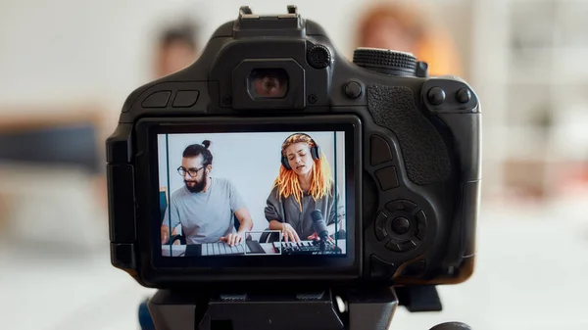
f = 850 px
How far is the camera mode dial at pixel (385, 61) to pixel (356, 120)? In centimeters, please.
Straight line: 2.7 centimeters.
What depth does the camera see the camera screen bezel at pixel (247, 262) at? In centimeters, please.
Estimated at 30.2 centimeters.
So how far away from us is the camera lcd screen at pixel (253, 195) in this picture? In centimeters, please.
30.0 centimeters, roughly.
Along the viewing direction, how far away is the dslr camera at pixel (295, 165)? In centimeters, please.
Estimated at 29.9 centimeters.
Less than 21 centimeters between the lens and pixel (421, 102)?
No
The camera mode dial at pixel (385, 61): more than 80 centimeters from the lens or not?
No
